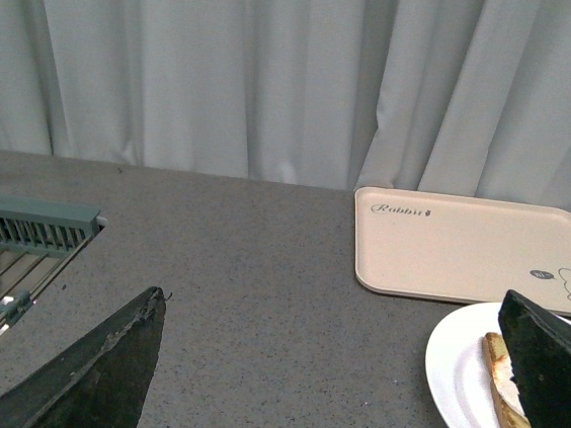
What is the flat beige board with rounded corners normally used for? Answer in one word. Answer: Cutting
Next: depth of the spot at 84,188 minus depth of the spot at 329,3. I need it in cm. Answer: About 12.2 centimetres.
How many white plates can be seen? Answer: One plate
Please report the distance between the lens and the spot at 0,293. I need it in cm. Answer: Around 53.0 centimetres.
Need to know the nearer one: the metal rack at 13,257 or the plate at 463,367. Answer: The plate sits closer.
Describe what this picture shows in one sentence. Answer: Two black gripper fingers reach over a dark grey table with a grey-green rack on the left, a beige board and a white plate holding a brown-edged, bread-like piece on the right, and a pale curtain behind.
